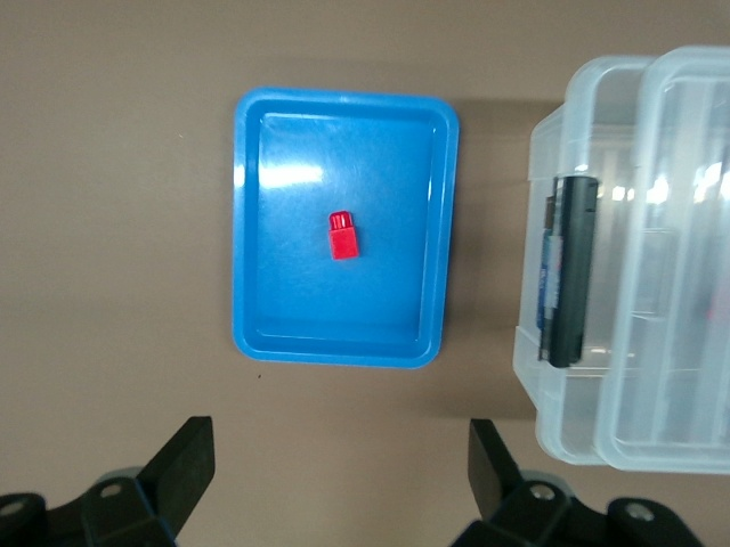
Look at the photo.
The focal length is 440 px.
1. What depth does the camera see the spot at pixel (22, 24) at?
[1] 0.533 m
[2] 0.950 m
[1] 0.533 m
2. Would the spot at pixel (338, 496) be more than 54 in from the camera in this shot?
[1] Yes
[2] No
[2] No
